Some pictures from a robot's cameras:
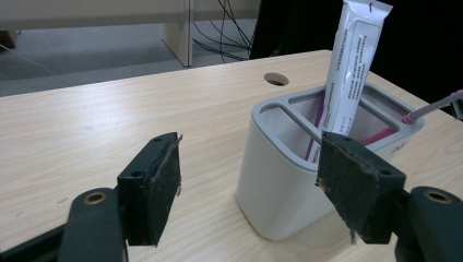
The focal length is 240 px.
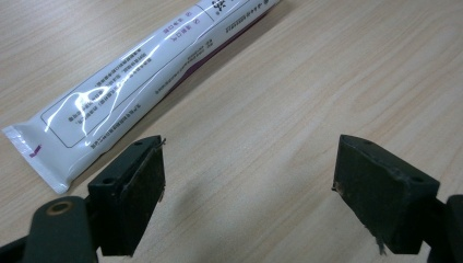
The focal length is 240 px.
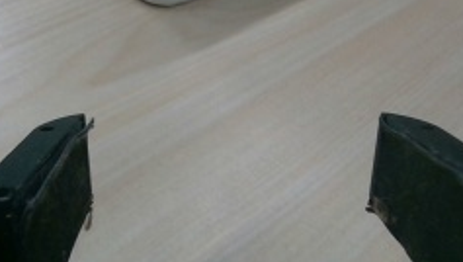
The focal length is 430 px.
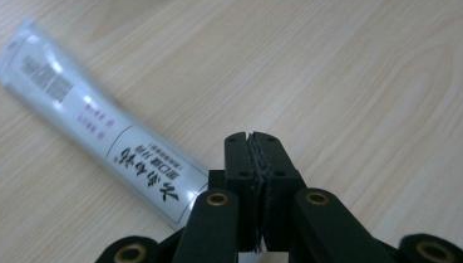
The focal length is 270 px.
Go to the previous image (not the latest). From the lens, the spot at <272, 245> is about 6.3 in away.
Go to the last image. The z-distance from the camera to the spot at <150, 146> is 5.2 in.
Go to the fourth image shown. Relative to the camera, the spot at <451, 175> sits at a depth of 5.2 in.
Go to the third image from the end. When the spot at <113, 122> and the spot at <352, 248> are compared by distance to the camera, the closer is the spot at <352, 248>.
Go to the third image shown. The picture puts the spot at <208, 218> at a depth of 6.5 in.
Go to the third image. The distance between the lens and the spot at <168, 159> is 7.0 in.
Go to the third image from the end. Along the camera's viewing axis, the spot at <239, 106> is 5.6 in out.
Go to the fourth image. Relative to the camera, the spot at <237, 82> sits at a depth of 6.5 in.
